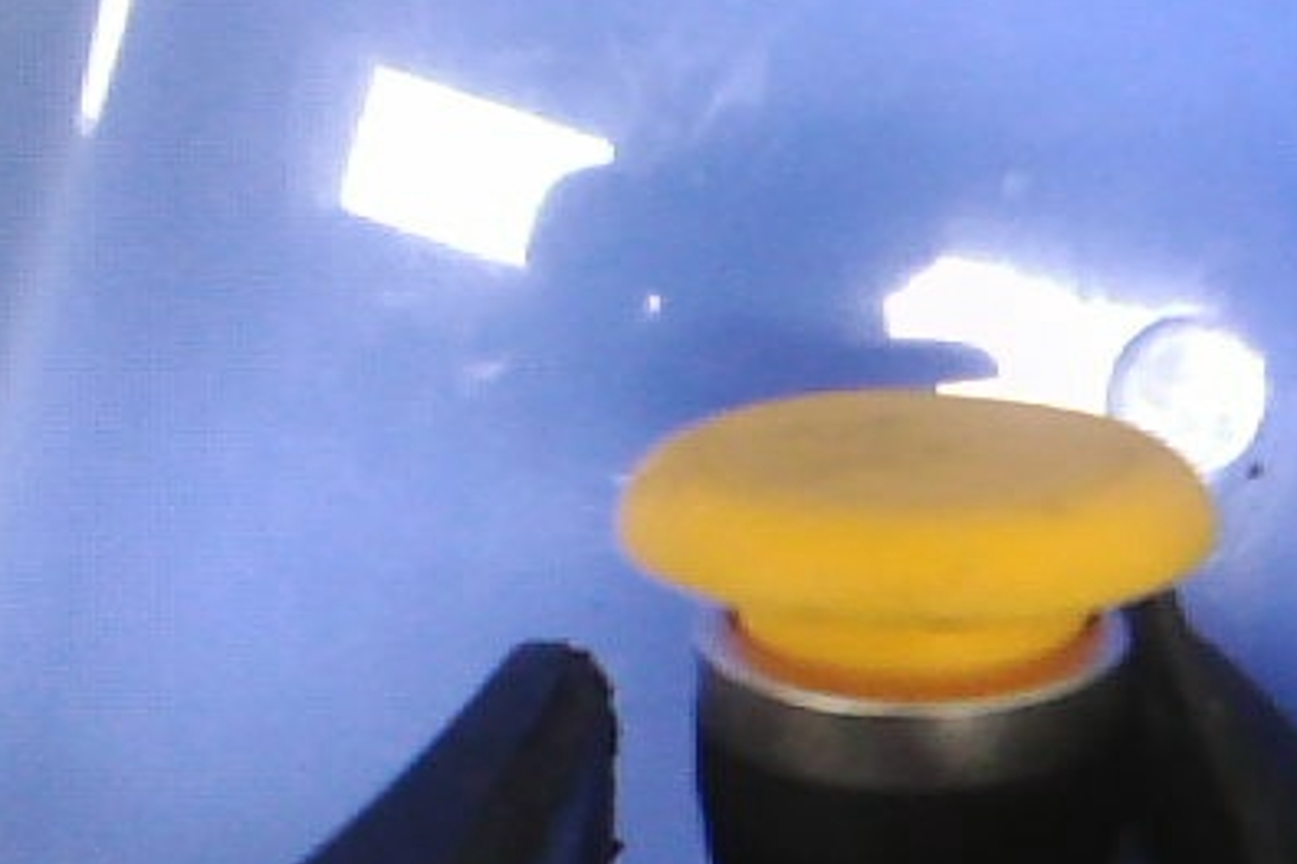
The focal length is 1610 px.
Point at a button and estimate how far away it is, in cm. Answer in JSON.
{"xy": [921, 527], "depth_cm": 10.3}
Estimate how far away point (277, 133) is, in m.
0.15
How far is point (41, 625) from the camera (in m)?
0.16
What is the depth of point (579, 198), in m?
0.16
